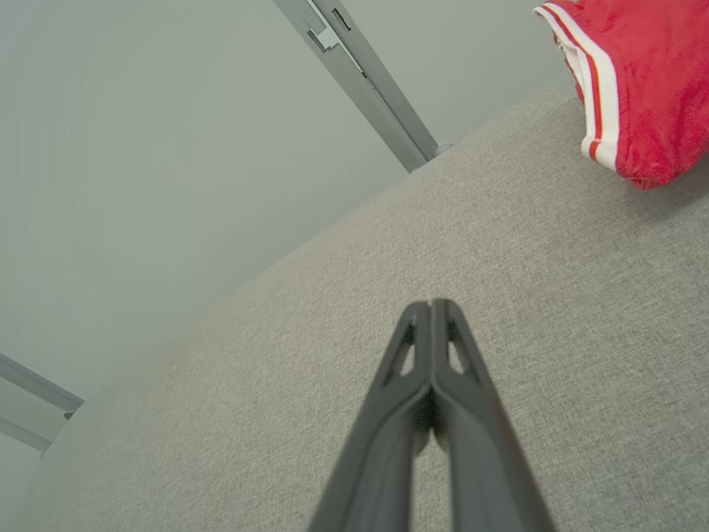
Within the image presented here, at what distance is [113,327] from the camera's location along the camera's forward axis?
1.02 meters

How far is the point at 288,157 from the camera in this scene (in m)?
0.79

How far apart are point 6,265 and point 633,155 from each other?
1.06 metres

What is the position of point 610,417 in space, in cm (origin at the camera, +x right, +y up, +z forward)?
(9.8, -5.8, 16.8)

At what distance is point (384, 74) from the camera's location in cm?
71.4

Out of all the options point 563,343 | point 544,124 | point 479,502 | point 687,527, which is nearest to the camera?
point 479,502

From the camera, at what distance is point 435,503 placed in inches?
7.67

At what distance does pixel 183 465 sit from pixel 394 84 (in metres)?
0.59

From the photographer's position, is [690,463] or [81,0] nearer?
[690,463]

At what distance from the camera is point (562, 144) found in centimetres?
30.4

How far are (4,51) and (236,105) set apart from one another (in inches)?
12.86

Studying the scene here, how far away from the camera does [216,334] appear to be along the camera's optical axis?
0.49 meters

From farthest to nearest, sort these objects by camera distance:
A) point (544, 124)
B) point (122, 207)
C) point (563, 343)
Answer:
point (122, 207) → point (544, 124) → point (563, 343)

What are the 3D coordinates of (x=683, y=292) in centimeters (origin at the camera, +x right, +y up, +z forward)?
(13.6, -1.1, 17.8)

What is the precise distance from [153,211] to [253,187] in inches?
7.19

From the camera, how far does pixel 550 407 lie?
0.19 metres

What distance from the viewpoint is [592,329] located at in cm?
19.6

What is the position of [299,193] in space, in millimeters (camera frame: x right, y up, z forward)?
(-93, 124, 823)

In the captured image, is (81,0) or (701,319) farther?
(81,0)

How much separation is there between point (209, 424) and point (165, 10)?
22.94 inches

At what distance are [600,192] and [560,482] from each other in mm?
158

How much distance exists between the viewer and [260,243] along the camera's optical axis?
34.73 inches

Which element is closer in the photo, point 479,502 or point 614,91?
point 479,502
